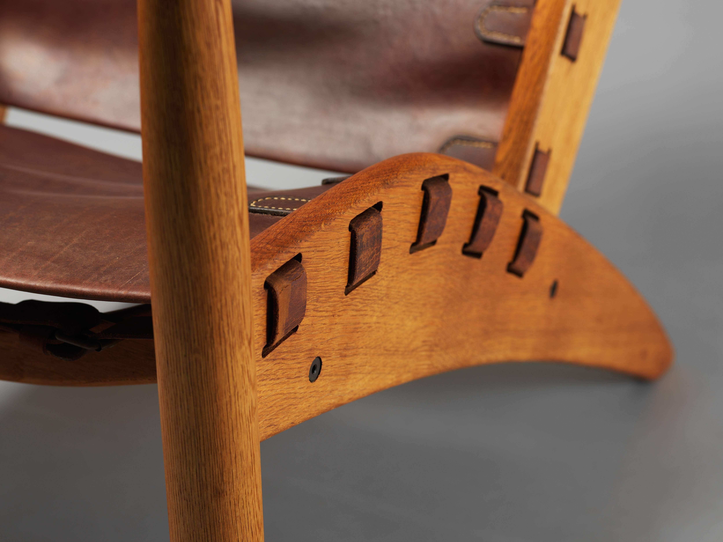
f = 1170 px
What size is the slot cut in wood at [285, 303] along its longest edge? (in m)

approx. 0.065 metres

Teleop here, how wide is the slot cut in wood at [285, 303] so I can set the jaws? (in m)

approx. 0.023 metres

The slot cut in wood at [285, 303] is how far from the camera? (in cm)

approx. 71.0 centimetres

